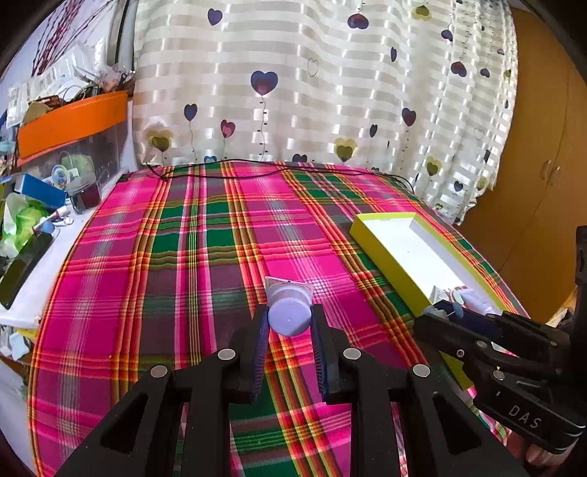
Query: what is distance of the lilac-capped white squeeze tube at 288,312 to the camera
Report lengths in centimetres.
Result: 11.2
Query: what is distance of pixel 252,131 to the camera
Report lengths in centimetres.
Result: 51.4
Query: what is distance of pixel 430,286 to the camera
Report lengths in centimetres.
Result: 27.5
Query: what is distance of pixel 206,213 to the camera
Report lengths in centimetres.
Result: 33.1
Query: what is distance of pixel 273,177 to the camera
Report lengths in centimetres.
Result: 47.1
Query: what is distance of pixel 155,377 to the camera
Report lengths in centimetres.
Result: 6.1
